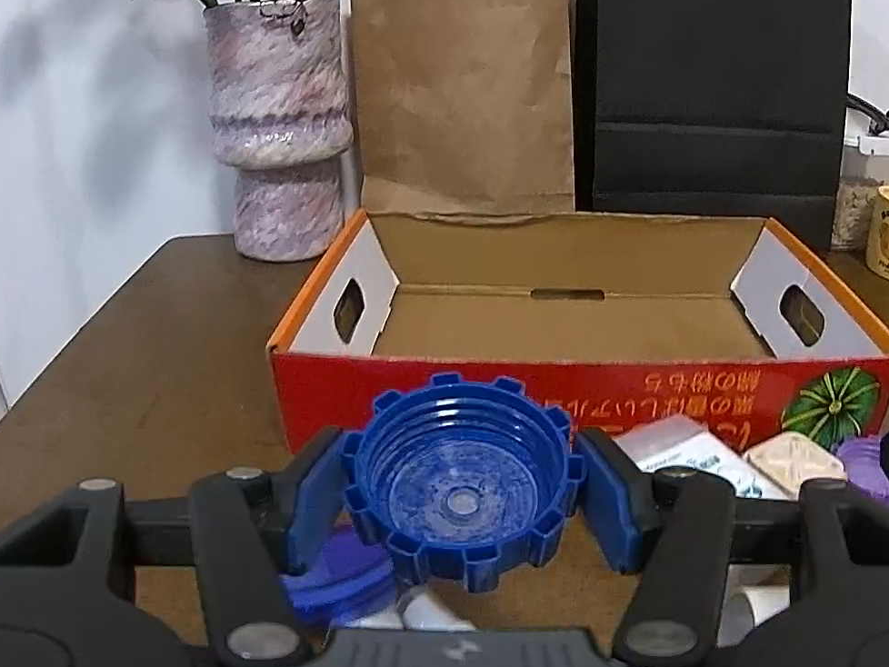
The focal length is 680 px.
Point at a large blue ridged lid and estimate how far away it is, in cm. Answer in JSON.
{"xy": [463, 477], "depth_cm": 14.2}
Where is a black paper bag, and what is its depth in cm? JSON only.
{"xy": [719, 69], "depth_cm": 55.4}
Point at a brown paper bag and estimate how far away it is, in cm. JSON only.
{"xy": [463, 88], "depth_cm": 60.6}
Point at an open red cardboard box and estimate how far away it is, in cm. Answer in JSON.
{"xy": [585, 386], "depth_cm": 31.2}
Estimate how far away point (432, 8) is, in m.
0.590
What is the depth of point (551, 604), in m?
0.258
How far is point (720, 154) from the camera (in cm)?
58.1
